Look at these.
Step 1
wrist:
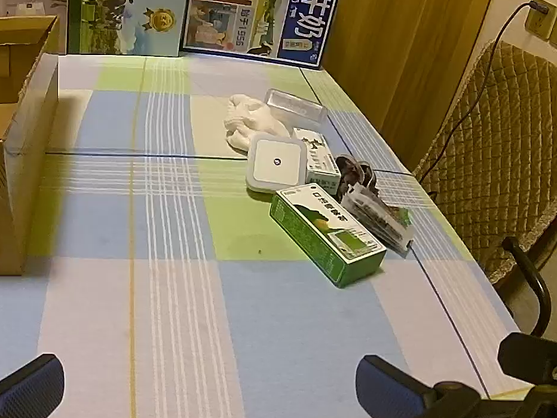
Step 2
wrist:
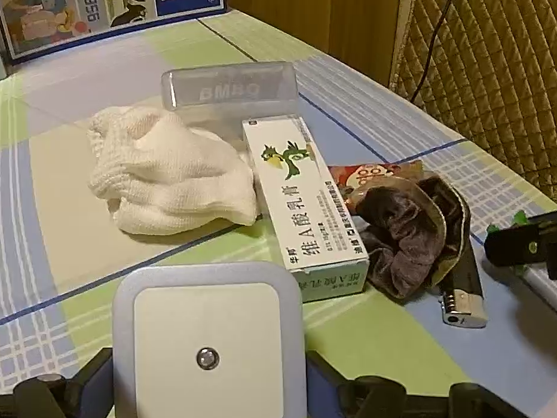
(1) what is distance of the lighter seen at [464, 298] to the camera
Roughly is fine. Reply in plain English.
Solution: From the lens, the lighter seen at [464, 298] is about 19 cm away.
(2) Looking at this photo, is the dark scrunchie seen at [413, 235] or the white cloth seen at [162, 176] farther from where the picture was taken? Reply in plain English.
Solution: When the dark scrunchie seen at [413, 235] and the white cloth seen at [162, 176] are compared by camera distance, the farther is the white cloth.
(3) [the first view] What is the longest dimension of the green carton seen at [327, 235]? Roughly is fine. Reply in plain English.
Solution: The longest side of the green carton seen at [327, 235] is approximately 12 cm.
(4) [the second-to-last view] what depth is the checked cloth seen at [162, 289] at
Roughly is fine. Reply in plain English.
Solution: The distance from the camera to the checked cloth seen at [162, 289] is 37 cm.
